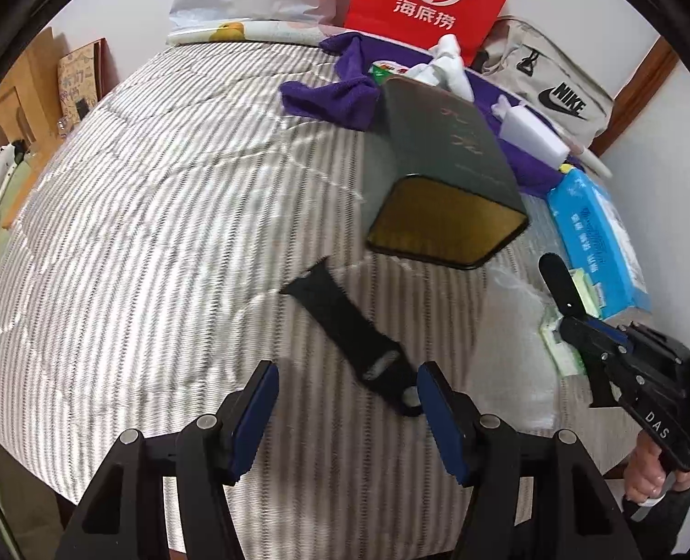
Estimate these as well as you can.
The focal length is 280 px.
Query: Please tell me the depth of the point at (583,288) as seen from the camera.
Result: The camera is 6.1 in from the point at (583,288).
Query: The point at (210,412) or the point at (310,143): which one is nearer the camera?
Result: The point at (210,412).
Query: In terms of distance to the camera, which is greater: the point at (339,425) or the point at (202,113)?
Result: That would be the point at (202,113).
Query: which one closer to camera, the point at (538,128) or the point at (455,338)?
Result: The point at (455,338), I think.
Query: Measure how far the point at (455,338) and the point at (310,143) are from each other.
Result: Looks like 6.6 in.
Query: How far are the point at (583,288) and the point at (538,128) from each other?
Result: Roughly 7.2 in.
